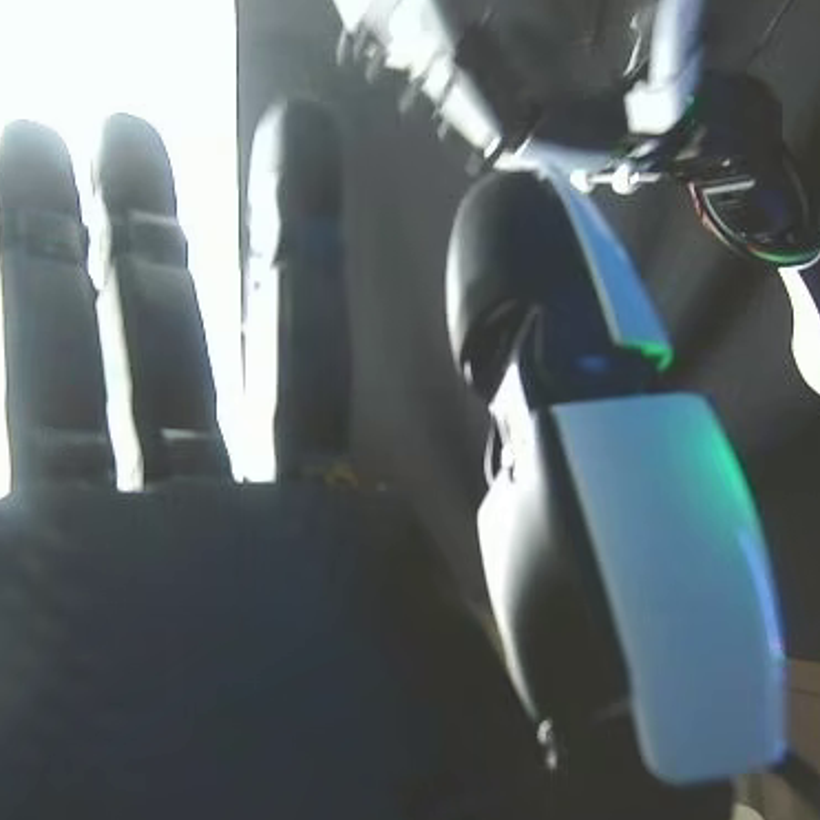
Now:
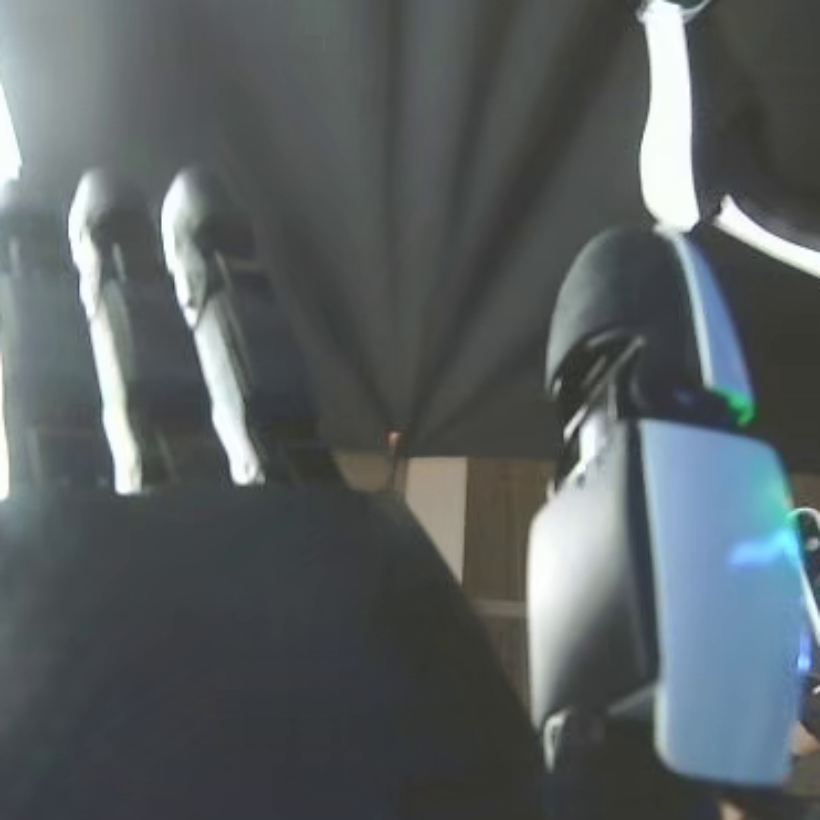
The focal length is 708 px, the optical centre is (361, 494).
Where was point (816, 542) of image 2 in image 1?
out of view
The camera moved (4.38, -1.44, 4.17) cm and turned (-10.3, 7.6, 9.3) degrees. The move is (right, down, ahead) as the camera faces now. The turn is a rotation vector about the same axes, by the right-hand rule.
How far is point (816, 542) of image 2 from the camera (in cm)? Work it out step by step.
Match in image 1: out of view, so can't triangulate
Depth by eye ≈ 41.7 cm
